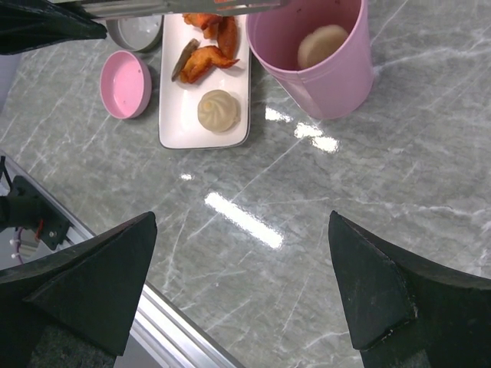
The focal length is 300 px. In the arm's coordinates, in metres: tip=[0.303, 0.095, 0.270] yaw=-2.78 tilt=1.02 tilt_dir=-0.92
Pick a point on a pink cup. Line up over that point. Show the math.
Pink cup: at (330, 90)
Spot straight below the gripper: (332, 212)
Error right in the image ≈ 0.017 m
Error up in the image ≈ 0.121 m
Image right, in the arm's axes = (cos(yaw), sin(yaw)) = (cos(-2.78), sin(-2.78)) = (-0.935, -0.354)
Image up, in the arm's axes = (-sin(yaw), cos(yaw)) = (0.354, -0.935)
Move = error right × image right + error up × image up = 0.017 × (-0.935, -0.354) + 0.121 × (0.354, -0.935) = (0.027, -0.119) m
Target = tip + move = (0.303, 0.095) + (0.027, -0.119) = (0.330, -0.024) m
Length of the move = √(0.027² + (-0.119)²) = 0.122 m
Already lined up (within 0.02 m)? 0.122 ≥ 0.02, so no
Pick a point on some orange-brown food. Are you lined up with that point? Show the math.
Orange-brown food: at (207, 57)
Spot straight below the gripper: (332, 212)
Error right in the image ≈ -0.170 m
Error up in the image ≈ 0.226 m
Image right, in the arm's axes = (cos(yaw), sin(yaw)) = (cos(-2.78), sin(-2.78)) = (-0.935, -0.354)
Image up, in the arm's axes = (-sin(yaw), cos(yaw)) = (0.354, -0.935)
Move = error right × image right + error up × image up = -0.170 × (-0.935, -0.354) + 0.226 × (0.354, -0.935) = (0.239, -0.151) m
Target = tip + move = (0.303, 0.095) + (0.239, -0.151) = (0.542, -0.056) m
Length of the move = √(0.239² + (-0.151)²) = 0.283 m
Lined up (within 0.02 m)? 0.283 ≥ 0.02, so no
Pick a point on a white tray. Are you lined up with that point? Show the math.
White tray: at (181, 130)
Spot straight below the gripper: (332, 212)
Error right in the image ≈ -0.227 m
Error up in the image ≈ 0.124 m
Image right, in the arm's axes = (cos(yaw), sin(yaw)) = (cos(-2.78), sin(-2.78)) = (-0.935, -0.354)
Image up, in the arm's axes = (-sin(yaw), cos(yaw)) = (0.354, -0.935)
Move = error right × image right + error up × image up = -0.227 × (-0.935, -0.354) + 0.124 × (0.354, -0.935) = (0.256, -0.036) m
Target = tip + move = (0.303, 0.095) + (0.256, -0.036) = (0.559, 0.059) m
Length of the move = √(0.256² + (-0.036)²) = 0.259 m
Lined up (within 0.02 m)? 0.259 ≥ 0.02, so no
